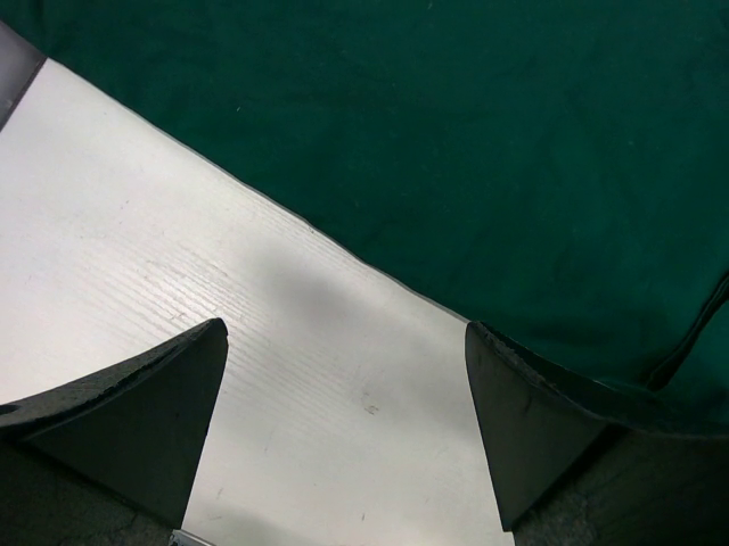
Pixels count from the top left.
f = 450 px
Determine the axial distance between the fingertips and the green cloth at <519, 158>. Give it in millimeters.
157 millimetres
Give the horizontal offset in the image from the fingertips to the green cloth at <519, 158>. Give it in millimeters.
right: 102 millimetres
